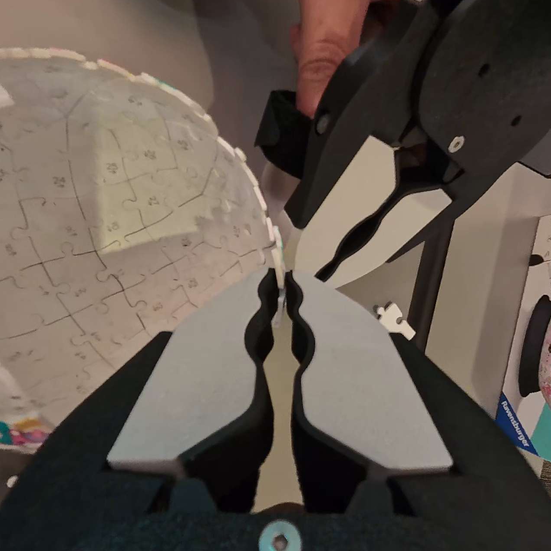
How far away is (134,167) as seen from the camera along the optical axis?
17.1 cm

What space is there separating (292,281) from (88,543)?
84mm

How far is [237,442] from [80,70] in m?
0.121

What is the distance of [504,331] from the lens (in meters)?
0.287

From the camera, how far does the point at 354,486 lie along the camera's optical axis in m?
0.064

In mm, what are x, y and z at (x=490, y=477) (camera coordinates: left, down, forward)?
(-38, 36, 58)

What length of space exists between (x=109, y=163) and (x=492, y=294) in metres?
0.288

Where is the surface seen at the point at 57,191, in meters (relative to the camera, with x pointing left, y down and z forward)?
(0.099, -0.037, 0.166)

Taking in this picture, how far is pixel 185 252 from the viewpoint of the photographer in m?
0.193

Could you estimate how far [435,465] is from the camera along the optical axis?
60 mm

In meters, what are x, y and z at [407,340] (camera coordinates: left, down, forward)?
(-0.035, 0.018, 0.090)

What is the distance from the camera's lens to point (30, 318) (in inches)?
6.24

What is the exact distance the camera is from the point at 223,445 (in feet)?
0.210

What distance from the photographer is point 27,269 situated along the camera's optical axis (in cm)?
16.4

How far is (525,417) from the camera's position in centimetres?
25.9
